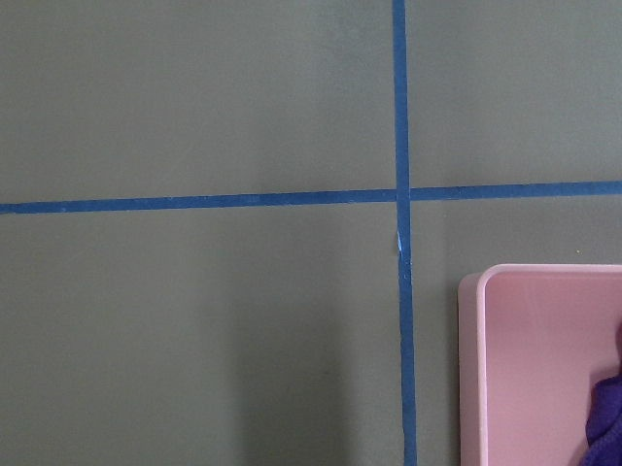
please estimate depth for the surface at (4,137)
Round it. Spell it out.
sixteen inches
Please tell me the depth of the surface at (496,394) as seen from the camera. Round it. Spell it out.
thirteen inches
Check: the surface at (286,334) nearer than 30 inches to camera? (Y/N)
Y
